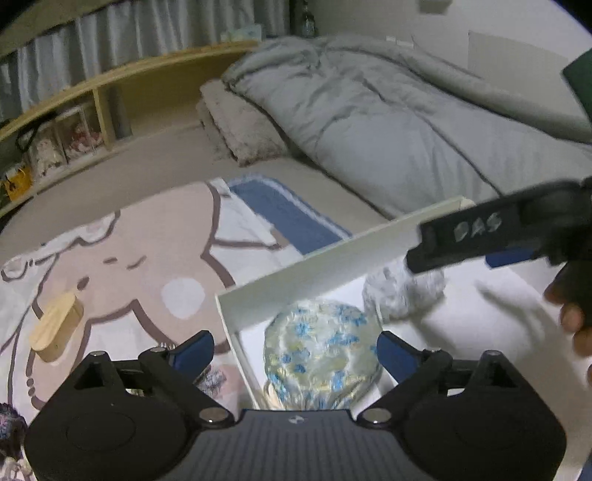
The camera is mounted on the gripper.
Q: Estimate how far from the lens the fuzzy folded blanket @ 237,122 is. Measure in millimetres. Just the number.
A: 600
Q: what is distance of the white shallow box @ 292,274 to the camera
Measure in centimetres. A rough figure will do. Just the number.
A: 23
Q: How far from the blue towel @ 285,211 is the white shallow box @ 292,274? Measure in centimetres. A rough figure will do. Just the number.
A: 17
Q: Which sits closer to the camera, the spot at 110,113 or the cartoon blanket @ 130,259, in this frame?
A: cartoon blanket @ 130,259
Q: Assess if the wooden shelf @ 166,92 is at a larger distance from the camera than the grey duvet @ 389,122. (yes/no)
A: Yes
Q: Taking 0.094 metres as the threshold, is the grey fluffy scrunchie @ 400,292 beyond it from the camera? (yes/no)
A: Yes
